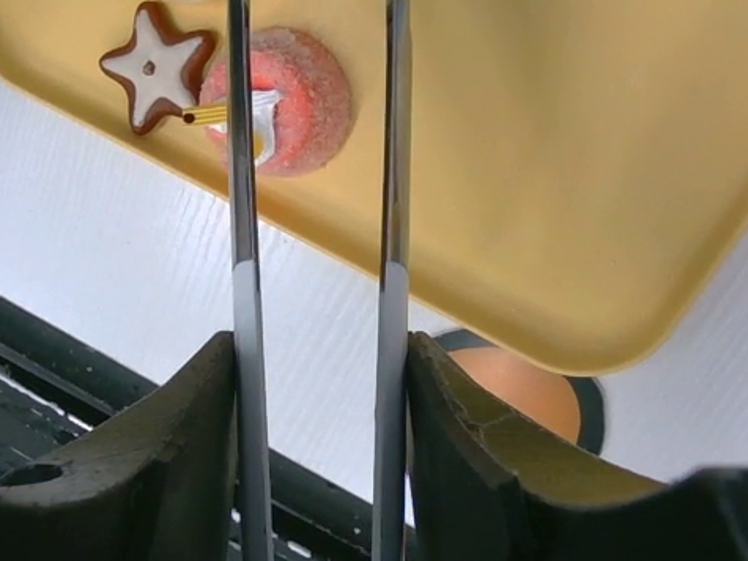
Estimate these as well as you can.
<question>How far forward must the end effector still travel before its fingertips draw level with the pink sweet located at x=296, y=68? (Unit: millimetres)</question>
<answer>about 121 millimetres</answer>
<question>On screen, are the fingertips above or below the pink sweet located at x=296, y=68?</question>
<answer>below</answer>
